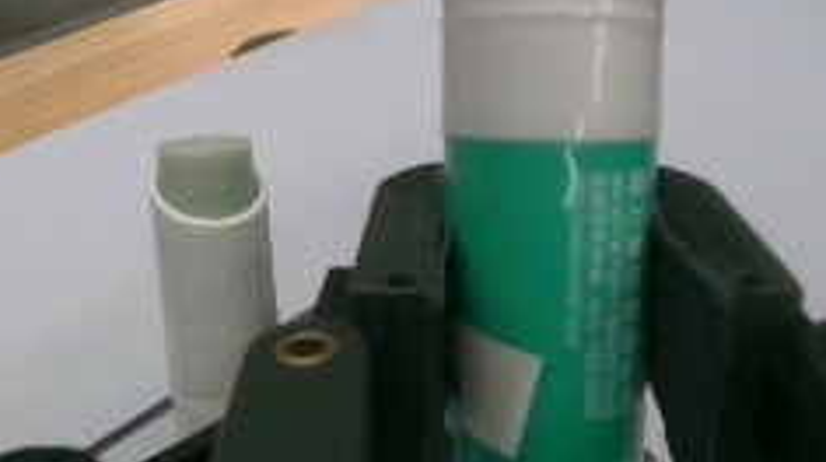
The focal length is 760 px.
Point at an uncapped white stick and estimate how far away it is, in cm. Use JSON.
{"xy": [211, 264], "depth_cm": 8.1}
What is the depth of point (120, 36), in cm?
36.9
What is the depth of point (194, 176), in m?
0.080
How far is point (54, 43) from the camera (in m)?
0.363
